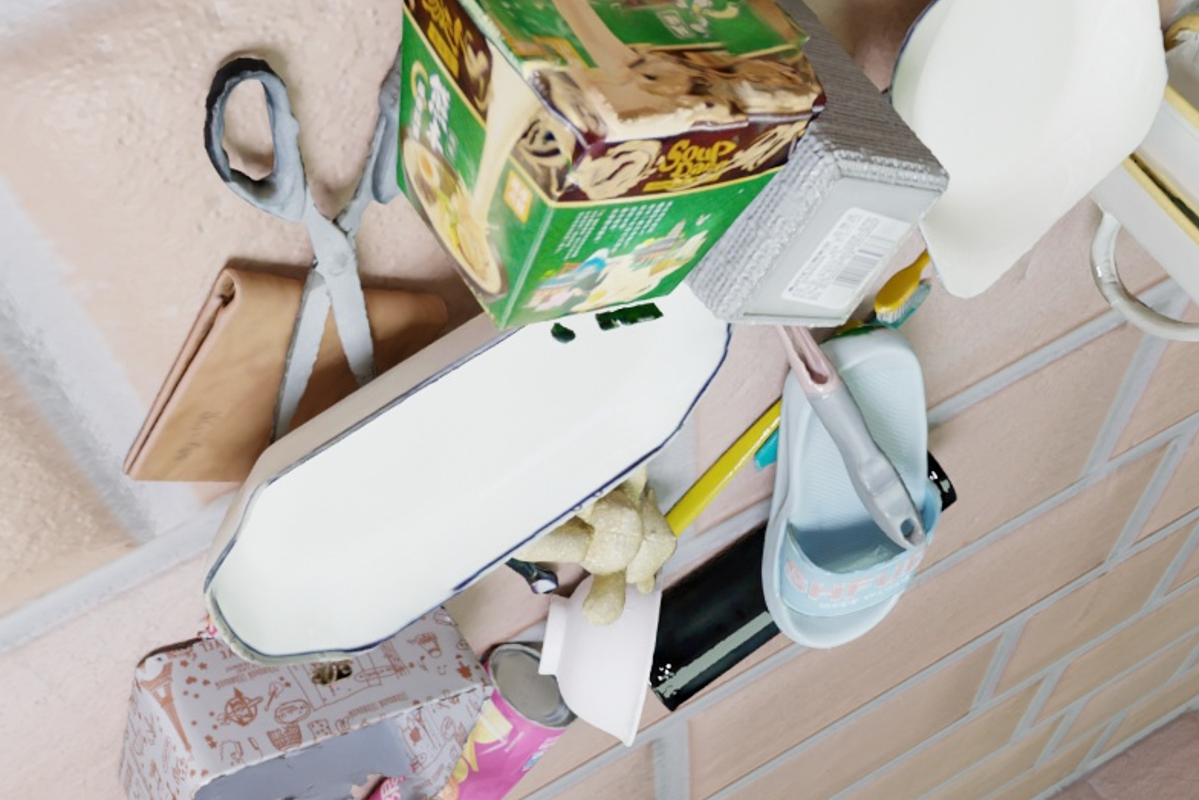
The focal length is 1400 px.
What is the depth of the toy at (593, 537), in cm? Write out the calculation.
Opposite edges: (509, 564), (645, 470)
Real size across the view ≈ 9.0 cm
Size in the image = √((645 − 509)² + (564 − 470)²) = 165 px
Distance = focal length × real size / size in the image = 1400 × 9.0 / 165 = 76.4 cm
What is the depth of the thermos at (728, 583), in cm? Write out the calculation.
Opposite edges: (650, 680), (941, 465)
Real size across the view ≈ 24.9 cm
Size in the image = √((941 − 650)² + (680 − 465)²) = 362 px
Distance = focal length × real size / size in the image = 1400 × 24.9 / 362 = 96.3 cm
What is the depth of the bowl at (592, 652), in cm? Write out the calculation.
Opposite edges: (631, 587), (607, 734)
Real size across the view ≈ 9.2 cm
Size in the image = √((631 − 607)² + (734 − 587)²) = 149 px
Distance = focal length × real size / size in the image = 1400 × 9.2 / 149 = 86.4 cm
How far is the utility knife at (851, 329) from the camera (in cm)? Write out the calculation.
Opposite edges: (927, 279), (754, 460)
Real size across the view ≈ 15.0 cm
Size in the image = √((927 − 754)² + (460 − 279)²) = 250 px
Distance = focal length × real size / size in the image = 1400 × 15.0 / 250 = 84.0 cm
